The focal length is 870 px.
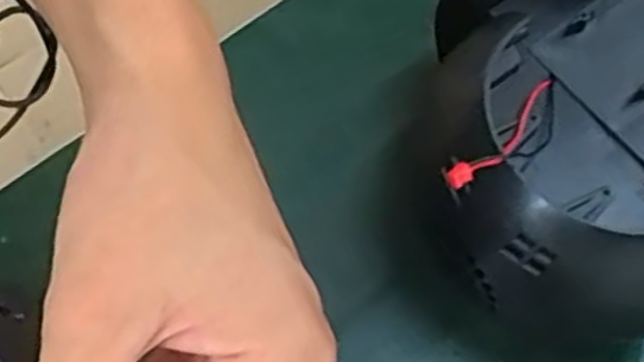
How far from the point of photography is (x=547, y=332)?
33.9 centimetres

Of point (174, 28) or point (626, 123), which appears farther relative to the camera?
point (626, 123)

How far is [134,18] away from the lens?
0.227 m

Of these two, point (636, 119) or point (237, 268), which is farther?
point (636, 119)

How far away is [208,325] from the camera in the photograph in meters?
0.208

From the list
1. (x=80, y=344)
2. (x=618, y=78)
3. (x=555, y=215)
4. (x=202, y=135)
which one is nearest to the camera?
(x=80, y=344)

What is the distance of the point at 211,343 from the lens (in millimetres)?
210

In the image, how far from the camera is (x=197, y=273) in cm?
20.9

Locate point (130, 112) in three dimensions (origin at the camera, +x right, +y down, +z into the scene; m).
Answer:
(-0.048, -0.017, 0.219)

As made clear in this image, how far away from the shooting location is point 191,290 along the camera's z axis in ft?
0.681

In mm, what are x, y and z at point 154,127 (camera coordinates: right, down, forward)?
(-42, -13, 216)

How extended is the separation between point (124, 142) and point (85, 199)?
0.69 inches

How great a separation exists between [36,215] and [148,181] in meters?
0.167

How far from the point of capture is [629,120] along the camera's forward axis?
1.019ft

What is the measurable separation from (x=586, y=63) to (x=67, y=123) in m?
1.012

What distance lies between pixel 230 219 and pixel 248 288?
18 mm

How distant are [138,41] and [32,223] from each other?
0.540 feet

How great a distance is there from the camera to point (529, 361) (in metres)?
0.348

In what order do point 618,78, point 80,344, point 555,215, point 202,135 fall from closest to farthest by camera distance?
point 80,344 < point 202,135 < point 555,215 < point 618,78

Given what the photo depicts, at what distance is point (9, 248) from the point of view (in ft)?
1.192

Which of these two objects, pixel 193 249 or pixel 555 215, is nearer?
pixel 193 249

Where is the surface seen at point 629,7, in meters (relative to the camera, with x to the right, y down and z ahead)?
(0.118, -0.067, 0.336)

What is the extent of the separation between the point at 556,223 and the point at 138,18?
0.501 feet
